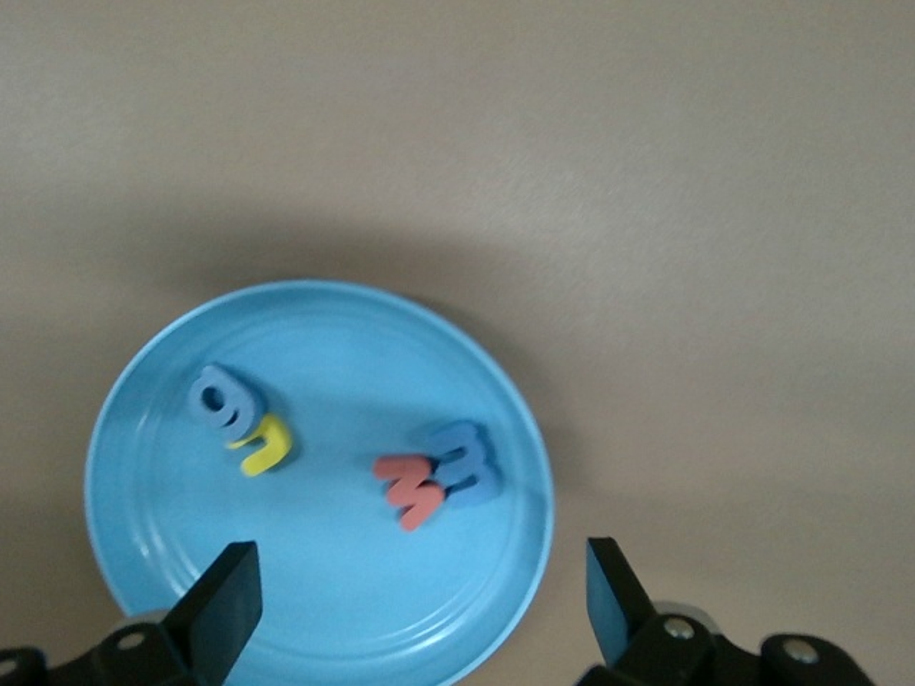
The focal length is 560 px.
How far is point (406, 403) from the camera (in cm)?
24.3
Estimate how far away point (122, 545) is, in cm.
24.0
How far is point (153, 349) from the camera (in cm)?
21.9
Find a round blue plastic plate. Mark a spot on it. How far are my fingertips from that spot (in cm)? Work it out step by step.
Where the fingertips would meet: pixel (424, 546), depth ~ 16.4 cm
Round blue plastic plate: pixel (369, 600), depth ~ 25.8 cm
Forward = object depth - fingertip depth = 25.8 - 16.4 = 9.4 cm
Right of the fingertips ~ -3.2 cm
Down from the fingertips ~ 6.0 cm
Total distance = sqrt(forward**2 + right**2 + down**2) = sqrt(9.4**2 + (-3.2)**2 + 6.0**2) = 11.6 cm
